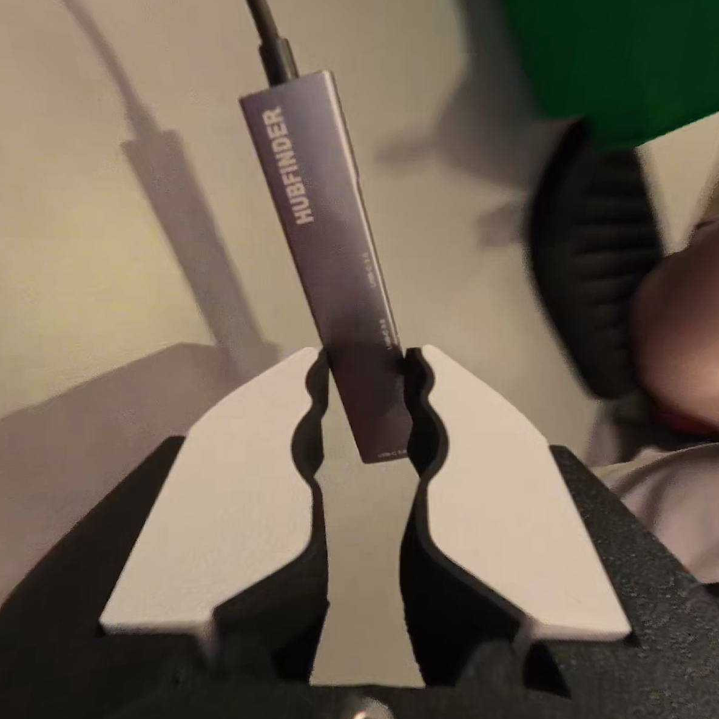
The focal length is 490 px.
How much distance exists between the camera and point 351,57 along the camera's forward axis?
19.0cm

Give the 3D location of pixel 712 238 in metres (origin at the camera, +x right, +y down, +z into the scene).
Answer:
(0.204, -0.069, 0.281)

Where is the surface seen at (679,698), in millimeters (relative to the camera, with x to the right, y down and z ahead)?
(37, 39, 53)

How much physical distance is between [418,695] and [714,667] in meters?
0.037

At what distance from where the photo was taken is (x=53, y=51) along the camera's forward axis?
132 millimetres

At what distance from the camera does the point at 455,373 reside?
11.4cm

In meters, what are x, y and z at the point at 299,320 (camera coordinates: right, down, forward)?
(-0.023, -0.014, 0.187)

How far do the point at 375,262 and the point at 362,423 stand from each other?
48 mm

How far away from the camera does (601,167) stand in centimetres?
28.2

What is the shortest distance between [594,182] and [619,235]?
0.047 meters

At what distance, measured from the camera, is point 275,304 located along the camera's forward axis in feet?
0.589

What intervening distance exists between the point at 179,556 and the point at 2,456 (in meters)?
0.092

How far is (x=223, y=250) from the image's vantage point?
0.542 feet

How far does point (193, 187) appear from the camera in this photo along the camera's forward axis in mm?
157

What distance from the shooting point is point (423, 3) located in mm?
209

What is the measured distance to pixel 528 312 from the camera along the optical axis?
0.937 ft
